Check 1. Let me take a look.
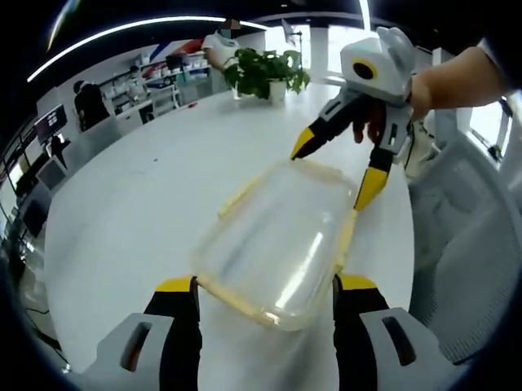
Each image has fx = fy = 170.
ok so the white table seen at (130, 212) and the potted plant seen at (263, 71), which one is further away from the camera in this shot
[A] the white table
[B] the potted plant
[B]
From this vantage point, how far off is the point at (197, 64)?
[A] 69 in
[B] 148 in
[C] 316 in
[B]
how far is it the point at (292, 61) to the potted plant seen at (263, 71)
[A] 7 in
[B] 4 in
[A]
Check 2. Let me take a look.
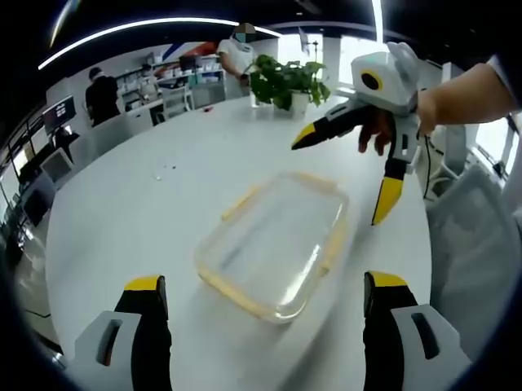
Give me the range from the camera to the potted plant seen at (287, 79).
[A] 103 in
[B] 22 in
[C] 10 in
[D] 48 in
[B]
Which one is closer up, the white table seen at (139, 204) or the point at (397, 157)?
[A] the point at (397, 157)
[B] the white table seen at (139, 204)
[A]
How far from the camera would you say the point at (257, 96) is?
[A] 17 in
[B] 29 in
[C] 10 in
[B]
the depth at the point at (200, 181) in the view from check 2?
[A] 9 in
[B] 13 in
[B]
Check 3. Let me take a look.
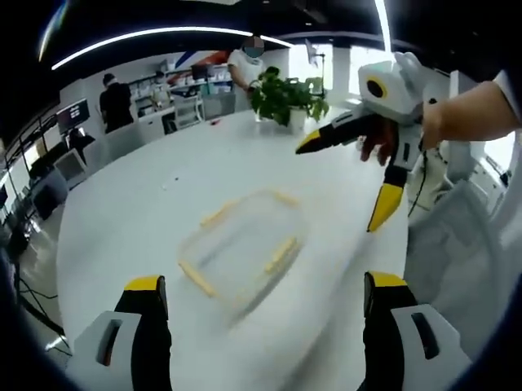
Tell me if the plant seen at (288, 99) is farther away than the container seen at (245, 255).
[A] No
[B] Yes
[B]
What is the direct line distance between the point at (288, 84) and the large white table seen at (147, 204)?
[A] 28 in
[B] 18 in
[A]
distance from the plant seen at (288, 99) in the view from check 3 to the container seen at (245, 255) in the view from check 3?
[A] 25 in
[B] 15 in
[A]
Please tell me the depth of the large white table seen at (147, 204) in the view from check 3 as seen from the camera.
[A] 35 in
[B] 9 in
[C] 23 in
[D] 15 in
[D]
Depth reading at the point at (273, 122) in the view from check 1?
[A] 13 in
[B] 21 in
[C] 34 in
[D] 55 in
[B]
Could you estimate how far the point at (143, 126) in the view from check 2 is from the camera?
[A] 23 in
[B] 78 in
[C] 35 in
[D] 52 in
[B]
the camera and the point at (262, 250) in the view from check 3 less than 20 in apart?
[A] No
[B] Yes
[B]
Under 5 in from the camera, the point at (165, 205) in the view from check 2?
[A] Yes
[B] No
[B]
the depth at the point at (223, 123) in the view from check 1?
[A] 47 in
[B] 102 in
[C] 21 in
[C]
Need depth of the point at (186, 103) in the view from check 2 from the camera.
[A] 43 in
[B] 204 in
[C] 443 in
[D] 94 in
[D]
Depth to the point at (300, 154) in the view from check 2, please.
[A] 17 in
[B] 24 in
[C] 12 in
[A]
